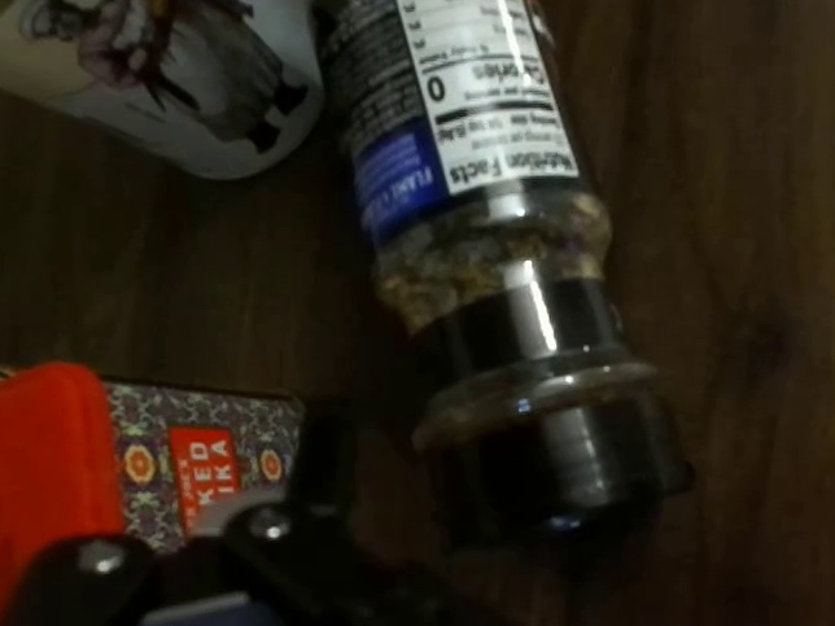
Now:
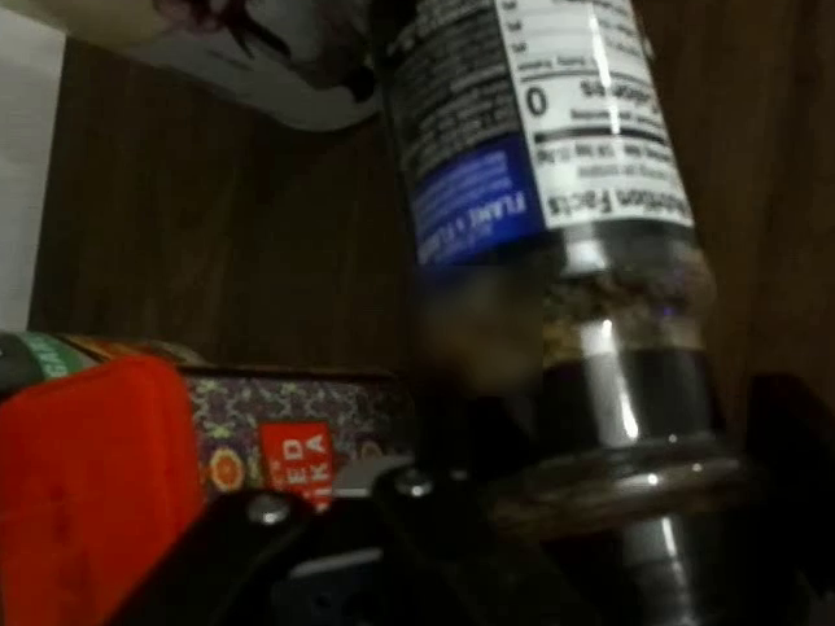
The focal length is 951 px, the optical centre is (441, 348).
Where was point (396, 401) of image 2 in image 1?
[292, 416]
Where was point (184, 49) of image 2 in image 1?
[104, 102]
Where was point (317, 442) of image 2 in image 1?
[220, 447]
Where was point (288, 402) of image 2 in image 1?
[195, 410]
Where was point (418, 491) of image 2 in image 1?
on the gripper
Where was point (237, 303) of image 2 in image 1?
[147, 337]
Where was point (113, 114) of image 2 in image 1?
[29, 166]
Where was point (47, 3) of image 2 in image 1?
out of view
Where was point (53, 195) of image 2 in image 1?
out of view
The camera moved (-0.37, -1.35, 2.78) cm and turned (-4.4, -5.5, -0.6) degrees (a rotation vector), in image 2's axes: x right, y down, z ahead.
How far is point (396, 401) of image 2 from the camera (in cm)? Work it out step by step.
In image 1: (292, 416)
Lens distortion: small
Corrected for the turn = (292, 416) rotated by (4.4, 5.5, 0.6) degrees = (384, 341)
Parallax in y = 341 - 401 = -60 px
Pixels from centre = 341 - 348 = -7 px
Depth = (focal length × move down - pixels from centre × move ahead) / parallax = (951 × (-1.35) - (-7) × 2.78) / (-60) = (-1283.85 - (-19.46)) / (-60) = -1264.39 / (-60) = 21.1 cm
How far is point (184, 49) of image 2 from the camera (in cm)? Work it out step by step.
In image 1: (104, 102)
Lens distortion: small
Corrected for the turn = (104, 102) rotated by (4.4, 5.5, 0.6) degrees = (200, 28)
Parallax in y = 28 - 49 = -21 px
Pixels from centre = 28 - 348 = -320 px
Depth = (focal length × move down - pixels from centre × move ahead) / parallax = (951 × (-1.35) - (-320) × 2.78) / (-21) = (-1283.85 - (-889.6)) / (-21) = -394.25 / (-21) = 18.8 cm
